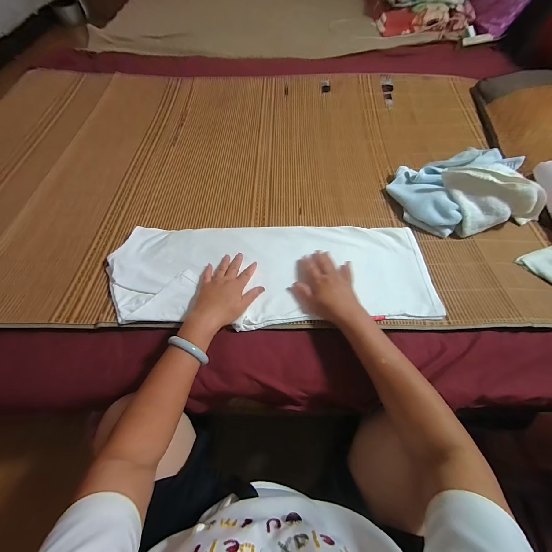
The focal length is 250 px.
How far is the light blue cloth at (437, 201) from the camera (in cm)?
62.4
